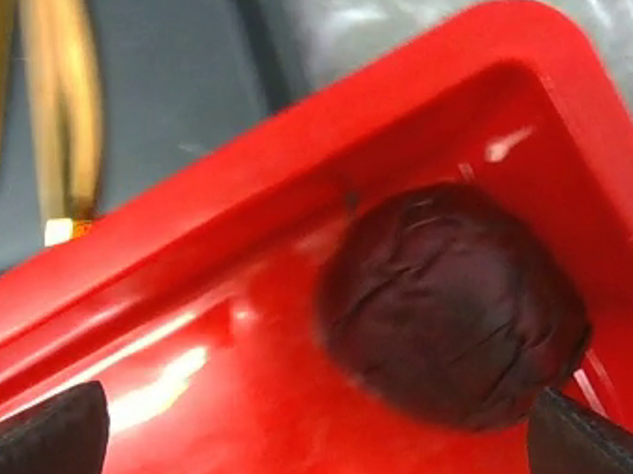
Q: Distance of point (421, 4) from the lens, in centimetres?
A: 23.5
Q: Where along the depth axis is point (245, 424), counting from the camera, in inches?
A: 8.9
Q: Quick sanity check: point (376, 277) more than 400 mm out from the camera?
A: no
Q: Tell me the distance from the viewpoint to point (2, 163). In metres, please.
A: 0.236
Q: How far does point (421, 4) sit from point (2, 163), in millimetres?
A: 140
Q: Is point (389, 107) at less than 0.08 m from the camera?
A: no
